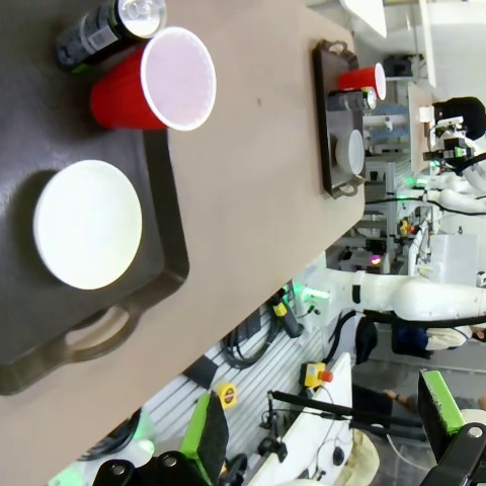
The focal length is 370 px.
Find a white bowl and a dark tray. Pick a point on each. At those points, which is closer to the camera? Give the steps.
White bowl: pixel (349, 149), depth: about 104.6 cm
Dark tray: pixel (41, 129), depth: about 28.4 cm
Depths: 28.4 < 104.6
Closer to the camera: dark tray
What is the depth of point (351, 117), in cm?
107.6
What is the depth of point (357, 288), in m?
1.24
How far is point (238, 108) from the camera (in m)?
0.63
